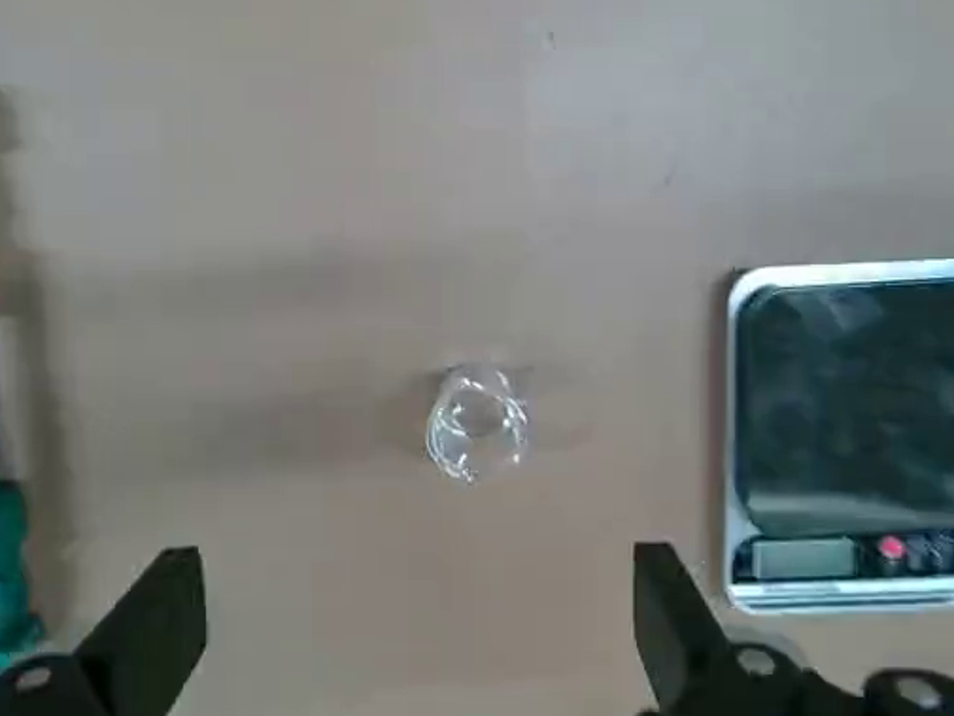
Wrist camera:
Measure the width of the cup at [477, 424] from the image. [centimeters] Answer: Looks like 6 centimeters.
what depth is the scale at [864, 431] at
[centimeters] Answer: Maybe 39 centimeters.
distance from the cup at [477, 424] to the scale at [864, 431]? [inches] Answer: About 8 inches, straight-line.
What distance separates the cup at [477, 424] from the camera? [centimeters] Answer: Depth: 42 centimeters.
